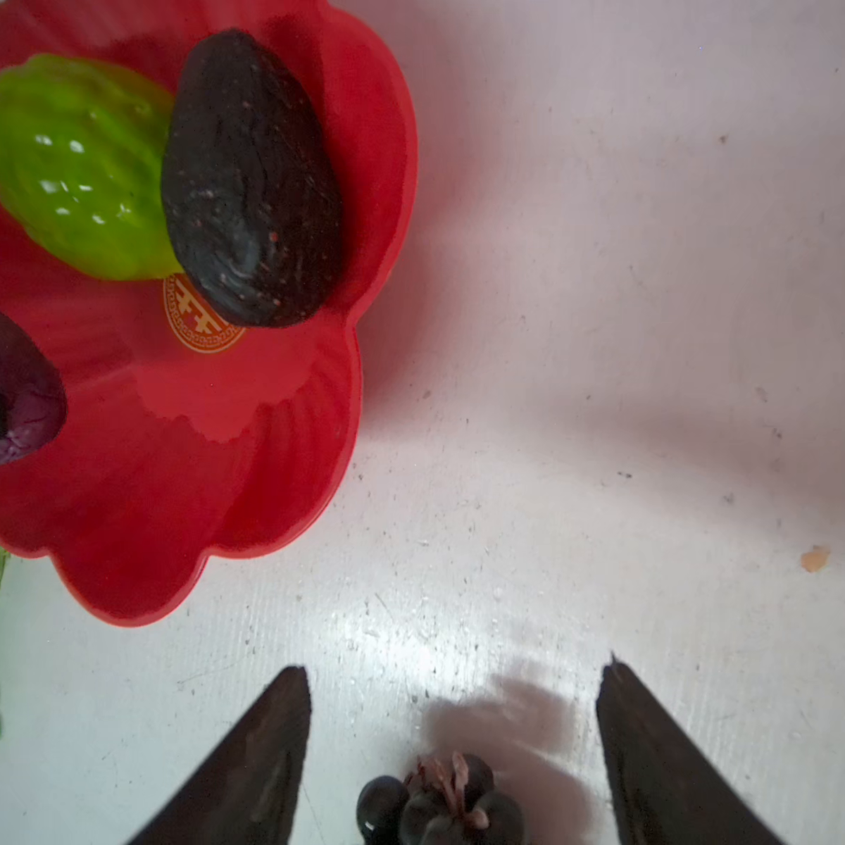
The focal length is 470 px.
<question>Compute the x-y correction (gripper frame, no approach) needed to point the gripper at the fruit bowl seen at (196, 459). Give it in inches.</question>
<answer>left: 4.9 in; down: 1.0 in</answer>
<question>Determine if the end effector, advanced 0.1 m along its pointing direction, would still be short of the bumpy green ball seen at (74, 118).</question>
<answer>yes</answer>
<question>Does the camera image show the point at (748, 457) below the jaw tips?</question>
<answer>no</answer>
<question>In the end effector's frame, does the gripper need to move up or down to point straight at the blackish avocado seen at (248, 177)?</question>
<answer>up</answer>
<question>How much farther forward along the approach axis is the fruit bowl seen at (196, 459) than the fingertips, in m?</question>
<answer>0.125 m</answer>
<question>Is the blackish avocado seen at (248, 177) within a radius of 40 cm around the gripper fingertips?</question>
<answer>yes</answer>
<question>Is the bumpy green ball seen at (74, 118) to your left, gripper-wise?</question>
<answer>yes</answer>
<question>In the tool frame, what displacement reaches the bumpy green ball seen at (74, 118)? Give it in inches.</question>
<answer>left: 5.4 in; up: 4.0 in; forward: 5.1 in</answer>
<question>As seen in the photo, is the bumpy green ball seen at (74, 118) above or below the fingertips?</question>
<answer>above</answer>
